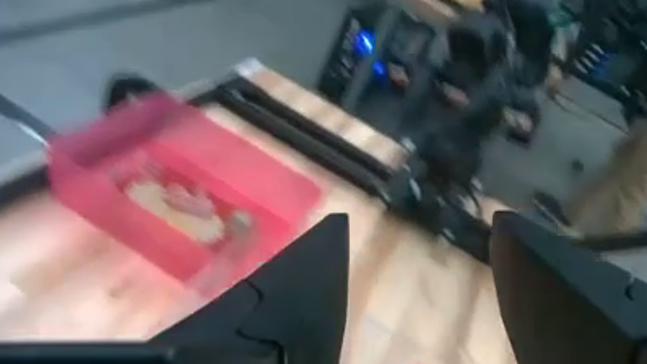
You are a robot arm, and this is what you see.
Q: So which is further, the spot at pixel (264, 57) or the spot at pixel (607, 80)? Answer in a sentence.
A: From the camera's viewpoint, the farther of the spot at pixel (264, 57) and the spot at pixel (607, 80) is the spot at pixel (264, 57).
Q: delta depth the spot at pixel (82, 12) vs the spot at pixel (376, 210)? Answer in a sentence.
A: Compared with the spot at pixel (376, 210), the spot at pixel (82, 12) is farther from the lens by 1.98 m.
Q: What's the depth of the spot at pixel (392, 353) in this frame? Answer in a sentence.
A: As far as I can tell, the spot at pixel (392, 353) is 0.59 m from the camera.
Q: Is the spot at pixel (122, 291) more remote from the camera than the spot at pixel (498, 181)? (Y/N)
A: N
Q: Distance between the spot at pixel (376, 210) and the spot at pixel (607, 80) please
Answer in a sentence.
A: The 3D distance between the spot at pixel (376, 210) and the spot at pixel (607, 80) comes to 1.69 m.
